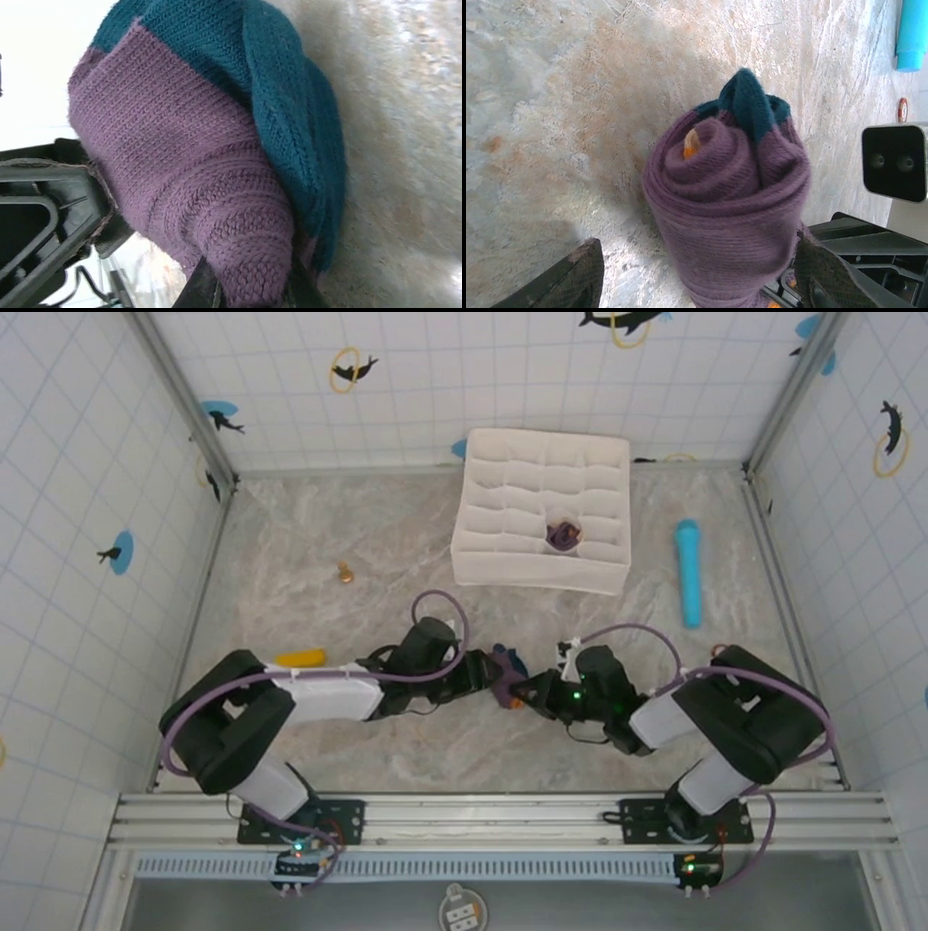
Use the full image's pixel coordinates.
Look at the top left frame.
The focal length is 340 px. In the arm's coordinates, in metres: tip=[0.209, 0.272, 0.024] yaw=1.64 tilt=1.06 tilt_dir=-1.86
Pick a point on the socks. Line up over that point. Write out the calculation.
Socks: pixel (197, 160)
Going straight down, the gripper lands at: (249, 257)
Offset right in the picture ~ -0.001 m
Offset up in the picture ~ 0.030 m
Picture right, in the arm's axes = (cos(yaw), sin(yaw)) = (cos(1.64), sin(1.64)) = (-0.069, 0.998)
Picture up, in the arm's axes = (-sin(yaw), cos(yaw)) = (-0.998, -0.069)
Move = offset right * picture right + offset up * picture up = -0.001 * (-0.069, 0.998) + 0.030 * (-0.998, -0.069) = (-0.030, -0.003) m
New position = tip + move = (0.209, 0.272) + (-0.030, -0.003) = (0.179, 0.269) m
Distance to move = sqrt((-0.030)**2 + (-0.003)**2) = 0.030 m
Lined up to begin with (within 0.02 m)? 0.030 >= 0.02, so no
